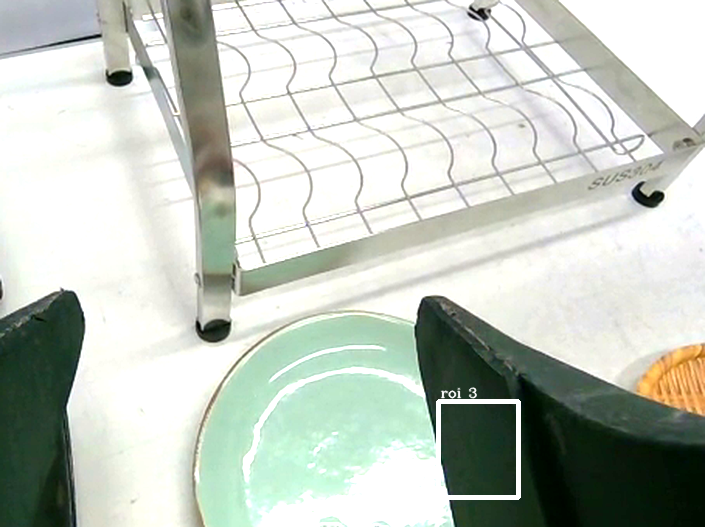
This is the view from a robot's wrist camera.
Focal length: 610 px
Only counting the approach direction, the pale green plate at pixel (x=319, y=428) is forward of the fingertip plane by 64 millimeters.
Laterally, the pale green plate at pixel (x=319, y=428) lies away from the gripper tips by 36 millimeters right.
